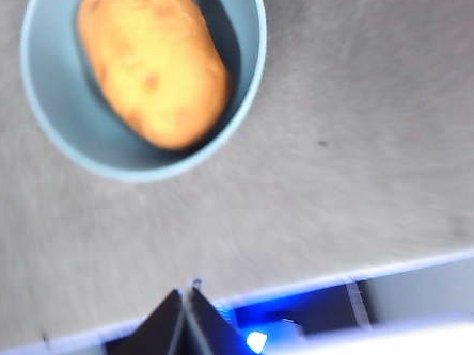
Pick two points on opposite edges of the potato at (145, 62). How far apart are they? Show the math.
Real size ≈ 5.9 cm
Edge pixels: (97, 83), (210, 34)
Size in pixels = sqrt((210 - 97)^2 + (83 - 34)^2) = 123 px
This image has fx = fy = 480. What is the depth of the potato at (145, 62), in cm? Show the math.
Depth = focal length * real size / size in pixels = 480 * 5.9 / 123 = 23.0 cm
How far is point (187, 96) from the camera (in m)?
0.222
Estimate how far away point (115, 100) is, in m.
0.232
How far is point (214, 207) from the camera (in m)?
0.274
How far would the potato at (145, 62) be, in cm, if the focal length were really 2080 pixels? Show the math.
Depth = focal length * real size / size in pixels = 2080 * 5.9 / 123 = 99.8 cm
